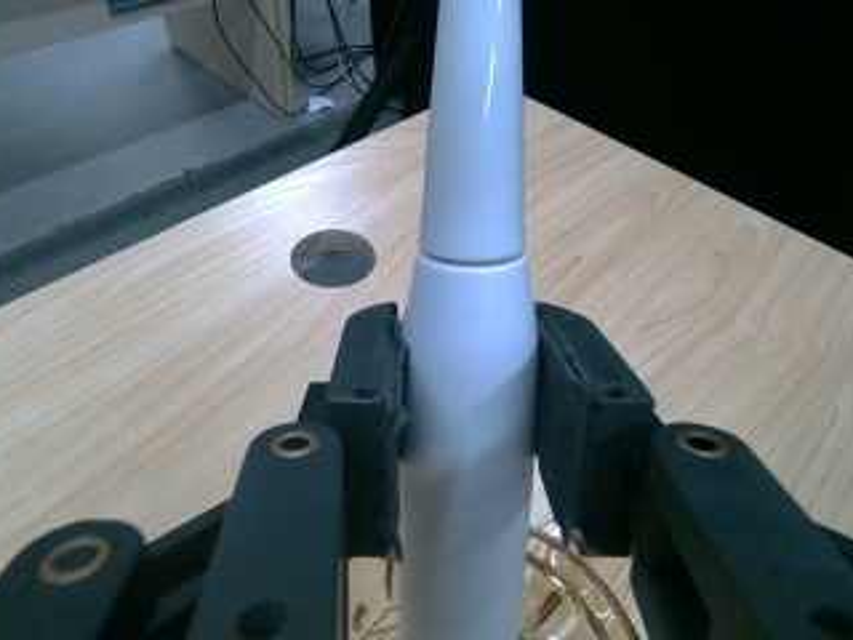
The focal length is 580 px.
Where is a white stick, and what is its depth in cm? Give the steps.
Location: (470, 313)
Endpoints: (406, 318), (534, 322)
Size in the image = √((534 − 406)² + (322 − 318)²) = 128 px
Physical size ≈ 2.1 cm
Depth = focal length × physical size ÷ size in the image = 580 × 2.1 ÷ 128 = 9.5 cm
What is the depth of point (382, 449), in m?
0.076
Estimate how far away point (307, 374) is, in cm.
28.4
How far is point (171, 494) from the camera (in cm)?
24.0
